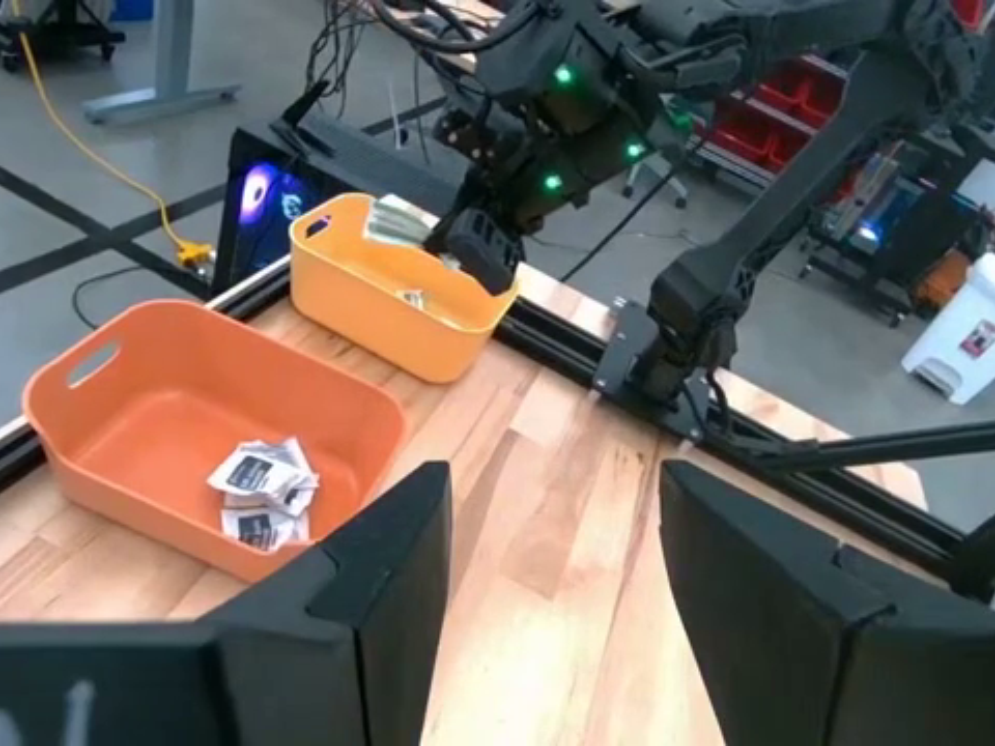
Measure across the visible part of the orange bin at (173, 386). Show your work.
True size ≈ 15.2 cm
Opposite edges: (157, 538), (252, 330)
Size in the image = √((252 - 157)² + (538 - 330)²) = 229 px
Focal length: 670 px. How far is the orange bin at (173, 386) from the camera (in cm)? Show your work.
Distance = focal length · true size / size in the image = 670 · 15.2 / 229 = 44.5 cm
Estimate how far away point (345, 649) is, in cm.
5.5
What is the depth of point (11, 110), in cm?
217.8
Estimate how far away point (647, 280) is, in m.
2.963
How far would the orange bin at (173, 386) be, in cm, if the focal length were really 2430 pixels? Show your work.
Distance = focal length · true size / size in the image = 2430 · 15.2 / 229 = 161.3 cm
